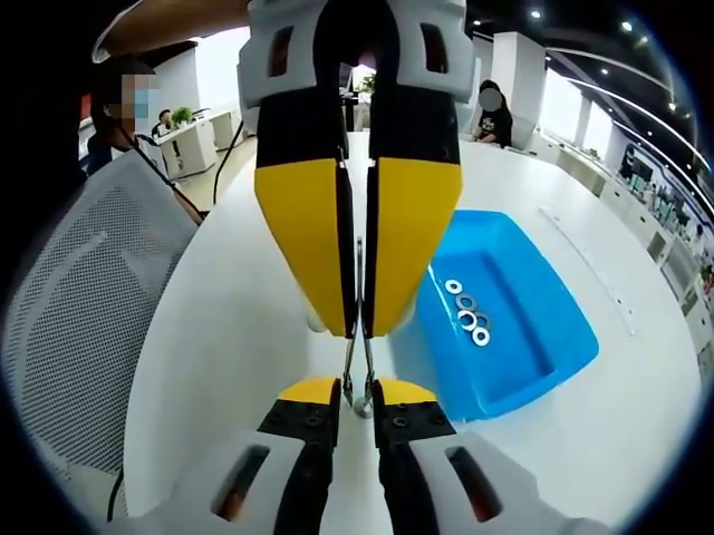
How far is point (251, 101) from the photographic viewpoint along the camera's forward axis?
4.7 cm

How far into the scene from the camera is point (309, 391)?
0.09m

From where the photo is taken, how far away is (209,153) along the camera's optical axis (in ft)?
8.28

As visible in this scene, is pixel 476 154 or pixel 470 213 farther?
pixel 476 154

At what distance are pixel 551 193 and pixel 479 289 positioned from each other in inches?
18.77

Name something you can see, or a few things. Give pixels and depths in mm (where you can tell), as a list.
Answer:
- mesh chair [79, 311]
- blue container [524, 357]: 148 mm

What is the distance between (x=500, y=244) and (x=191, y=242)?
36.5 centimetres

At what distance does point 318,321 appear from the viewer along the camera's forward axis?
0.06m

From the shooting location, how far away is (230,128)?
2.90m

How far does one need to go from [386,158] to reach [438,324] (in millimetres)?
116

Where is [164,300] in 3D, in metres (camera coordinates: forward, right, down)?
(0.180, -0.201, 0.029)

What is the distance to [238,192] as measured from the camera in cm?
34.0

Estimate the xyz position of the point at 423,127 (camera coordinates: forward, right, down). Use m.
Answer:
(0.046, 0.015, -0.034)

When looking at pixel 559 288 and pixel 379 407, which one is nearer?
pixel 379 407

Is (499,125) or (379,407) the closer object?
(379,407)

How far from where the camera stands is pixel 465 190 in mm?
356

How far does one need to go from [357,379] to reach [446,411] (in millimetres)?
64

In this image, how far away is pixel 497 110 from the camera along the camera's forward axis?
4.648 feet
